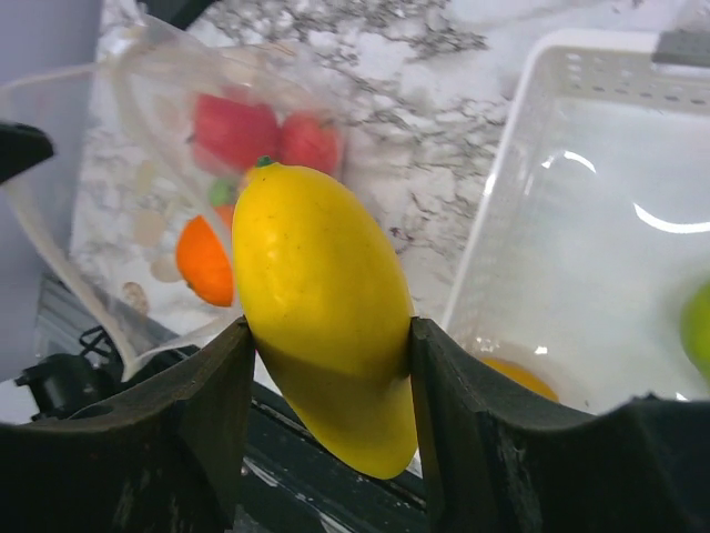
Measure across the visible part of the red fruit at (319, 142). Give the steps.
Physical span ≈ 5.5 cm
Opposite edges: (281, 134), (341, 148)
Span in the image = √((341 - 281)² + (148 - 134)²) = 62 px
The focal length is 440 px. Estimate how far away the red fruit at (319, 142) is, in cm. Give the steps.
Depth = focal length · physical span / span in the image = 440 · 5.5 / 62 = 39.0 cm
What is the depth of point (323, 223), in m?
0.12
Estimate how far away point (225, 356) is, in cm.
10.5
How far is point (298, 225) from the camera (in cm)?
11.6
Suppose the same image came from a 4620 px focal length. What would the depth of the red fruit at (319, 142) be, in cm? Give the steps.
Depth = focal length · physical span / span in the image = 4620 · 5.5 / 62 = 409.8 cm
